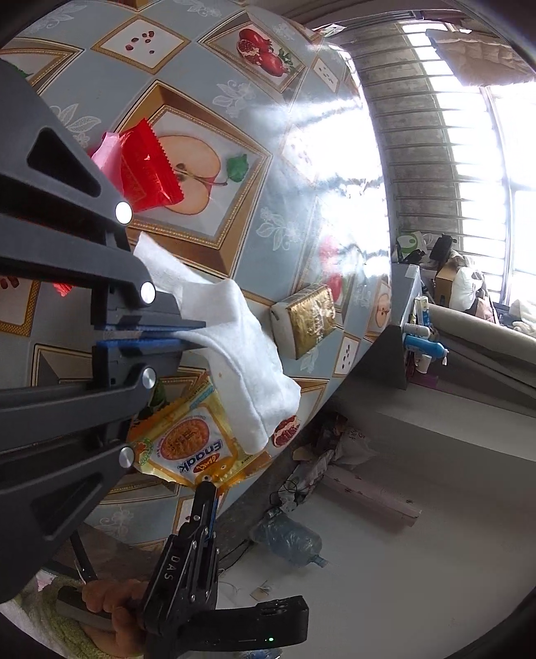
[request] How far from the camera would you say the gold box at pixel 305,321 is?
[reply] ~23.4 cm
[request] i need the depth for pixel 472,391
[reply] ~101.4 cm
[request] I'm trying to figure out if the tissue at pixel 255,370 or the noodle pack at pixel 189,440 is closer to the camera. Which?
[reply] the tissue
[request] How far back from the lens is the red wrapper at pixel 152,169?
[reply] ~12.5 cm
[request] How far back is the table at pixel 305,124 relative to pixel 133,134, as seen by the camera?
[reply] ~11.1 cm
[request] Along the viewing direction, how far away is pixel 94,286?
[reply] ~6.3 cm
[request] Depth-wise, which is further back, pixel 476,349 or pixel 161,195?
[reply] pixel 476,349
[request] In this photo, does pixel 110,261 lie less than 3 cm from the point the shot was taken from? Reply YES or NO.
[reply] NO
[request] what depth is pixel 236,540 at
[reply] ~108.6 cm
